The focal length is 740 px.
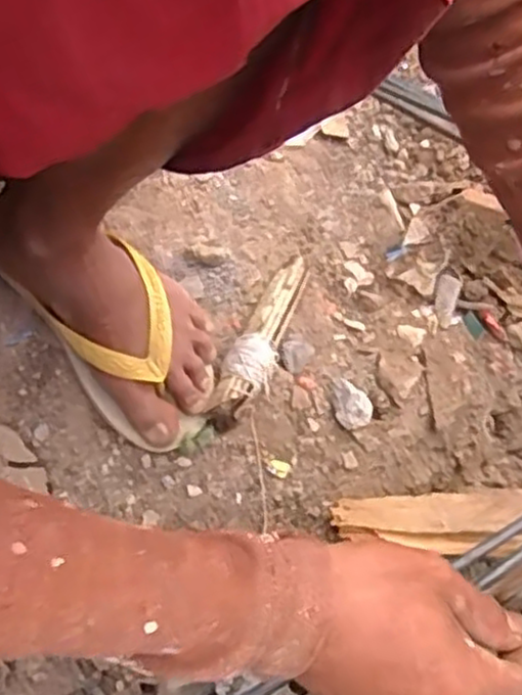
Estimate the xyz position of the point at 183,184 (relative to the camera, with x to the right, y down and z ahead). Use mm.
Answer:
(-68, -145, 653)

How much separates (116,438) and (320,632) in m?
0.287

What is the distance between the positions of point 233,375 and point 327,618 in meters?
0.278

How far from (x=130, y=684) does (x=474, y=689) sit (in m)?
0.347

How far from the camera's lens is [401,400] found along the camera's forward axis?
59.5 cm

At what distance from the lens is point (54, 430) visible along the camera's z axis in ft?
1.810

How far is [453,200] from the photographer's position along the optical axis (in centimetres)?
68.4

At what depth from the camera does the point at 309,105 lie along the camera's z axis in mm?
263

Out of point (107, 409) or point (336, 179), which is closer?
point (107, 409)

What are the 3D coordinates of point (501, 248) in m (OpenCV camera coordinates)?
(0.214, -0.088, 0.657)

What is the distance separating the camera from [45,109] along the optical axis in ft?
0.918

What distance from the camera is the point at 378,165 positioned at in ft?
2.319

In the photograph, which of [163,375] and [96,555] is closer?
[96,555]

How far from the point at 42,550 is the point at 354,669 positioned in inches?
5.24

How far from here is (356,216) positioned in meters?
0.685

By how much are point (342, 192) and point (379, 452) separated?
0.251 metres

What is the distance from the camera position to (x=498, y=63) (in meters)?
0.331

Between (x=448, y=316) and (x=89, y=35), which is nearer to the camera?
(x=89, y=35)

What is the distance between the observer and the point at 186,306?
0.573m

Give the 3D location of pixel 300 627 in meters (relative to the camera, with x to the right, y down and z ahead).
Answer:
(0.016, 0.113, 0.300)

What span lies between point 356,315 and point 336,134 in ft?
0.628

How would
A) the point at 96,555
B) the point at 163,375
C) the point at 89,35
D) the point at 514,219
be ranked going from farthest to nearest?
the point at 163,375, the point at 514,219, the point at 96,555, the point at 89,35

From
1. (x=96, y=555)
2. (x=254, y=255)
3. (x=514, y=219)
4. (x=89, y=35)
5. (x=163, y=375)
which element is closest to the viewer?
(x=89, y=35)
